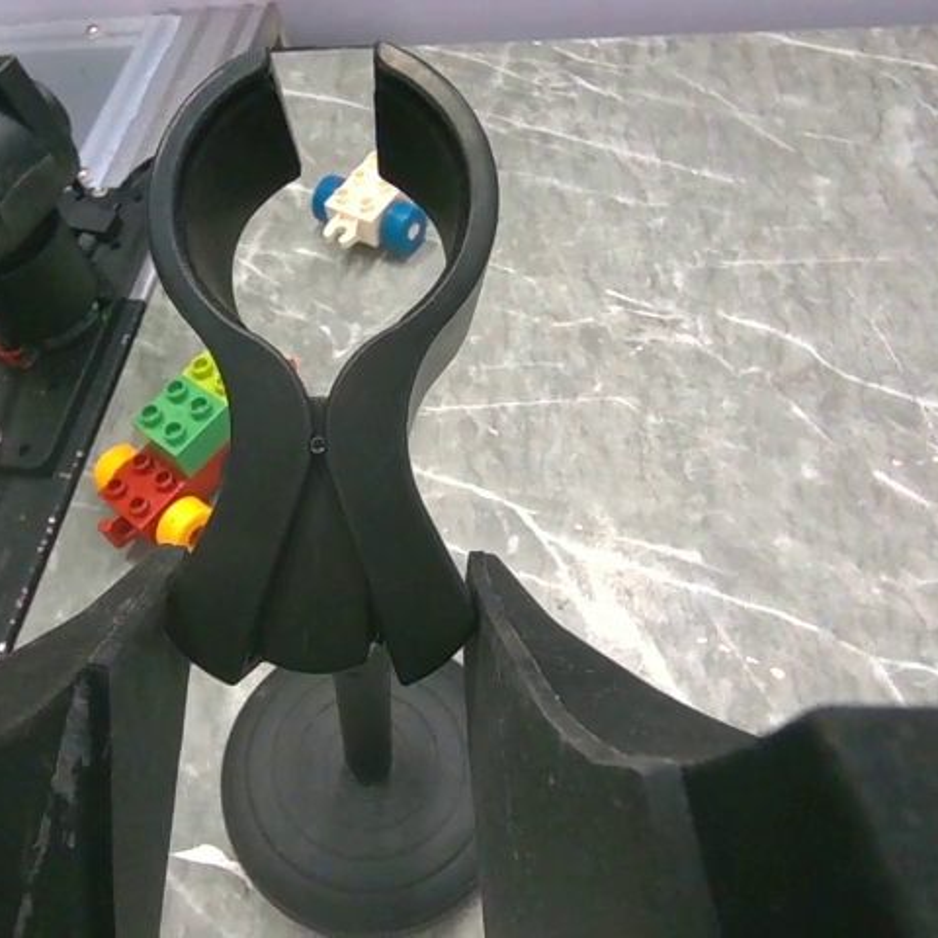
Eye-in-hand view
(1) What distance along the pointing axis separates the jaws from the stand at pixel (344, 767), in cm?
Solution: 3 cm
